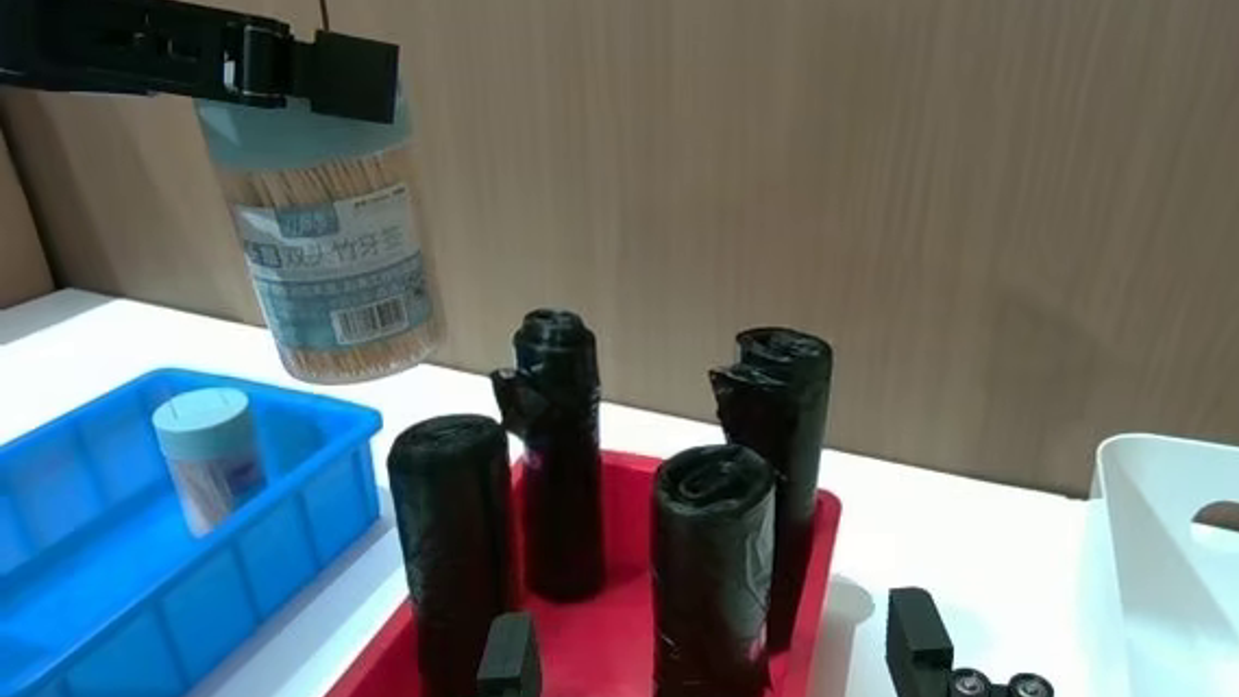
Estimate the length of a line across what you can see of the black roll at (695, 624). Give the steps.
Real size ~ 4.1 cm
Edges: (656, 624), (765, 624)
Size in the image = 765 - 656 = 109 px
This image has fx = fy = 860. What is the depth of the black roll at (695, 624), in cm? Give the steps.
Depth = focal length * real size / size in the image = 860 * 4.1 / 109 = 32.3 cm
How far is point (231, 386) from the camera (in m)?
0.542
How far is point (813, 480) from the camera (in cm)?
41.0
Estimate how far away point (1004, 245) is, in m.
0.524
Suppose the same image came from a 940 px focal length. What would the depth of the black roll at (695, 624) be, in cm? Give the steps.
Depth = focal length * real size / size in the image = 940 * 4.1 / 109 = 35.4 cm
